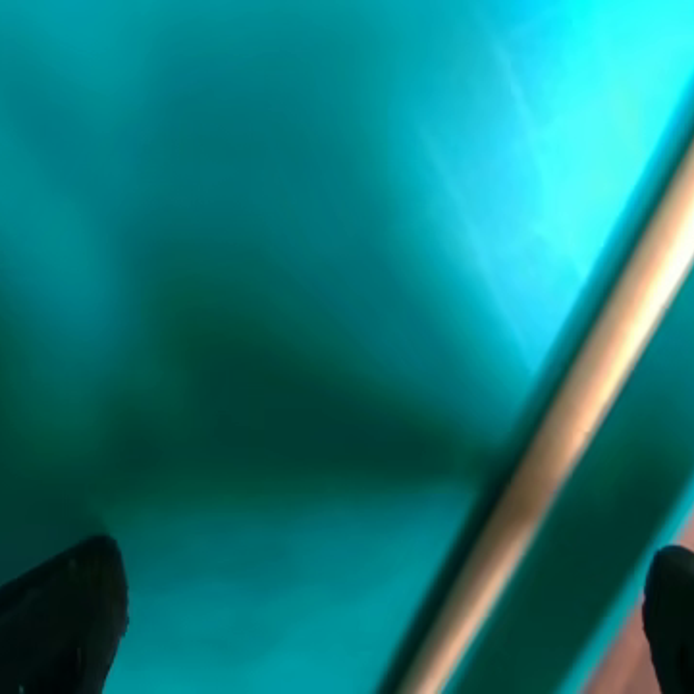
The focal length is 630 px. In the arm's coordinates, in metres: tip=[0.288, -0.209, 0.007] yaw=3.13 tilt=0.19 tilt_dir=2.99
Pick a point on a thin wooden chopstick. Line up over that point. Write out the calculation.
Thin wooden chopstick: at (681, 224)
Where the gripper would land: (369, 509)
Error right in the picture ≈ 0.045 m
Error up in the picture ≈ 0.048 m
Picture right, in the arm's axes = (cos(yaw), sin(yaw)) = (cos(3.13), sin(3.13)) = (-1.000, 0.012)
Picture up, in the arm's axes = (-sin(yaw), cos(yaw)) = (-0.012, -1.000)
Move = error right × picture right + error up × picture up = 0.045 × (-1.000, 0.012) + 0.048 × (-0.012, -1.000) = (-0.046, -0.047) m
Goal = tip + move = (0.288, -0.209) + (-0.046, -0.047) = (0.242, -0.256) m
Distance to move = √((-0.046)² + (-0.047)²) = 0.066 m
Lined up before moving (within 0.02 m)? 0.066 ≥ 0.02, so no
